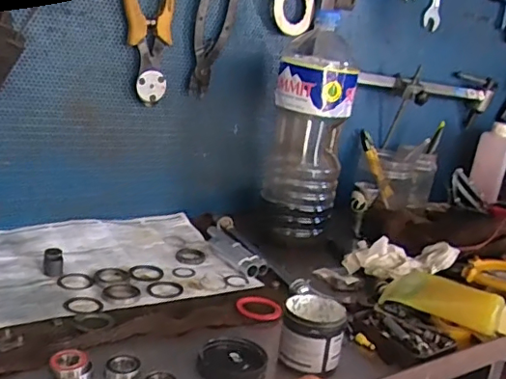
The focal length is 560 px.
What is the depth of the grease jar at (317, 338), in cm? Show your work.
Edge pixels: (313, 294), (313, 375)
Physical size ≈ 7.0 cm
Size in the image = 375 − 294 = 81 px
Distance from the camera = focal length × physical size / size in the image = 560 × 7.0 / 81 = 48.4 cm
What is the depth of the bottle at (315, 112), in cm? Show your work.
Edge pixels: (328, 10), (289, 243)
Physical size ≈ 31.3 cm
Size in the image = √((328 − 289)² + (243 − 10)²) = 236 px
Distance from the camera = focal length × physical size / size in the image = 560 × 31.3 / 236 = 74.3 cm
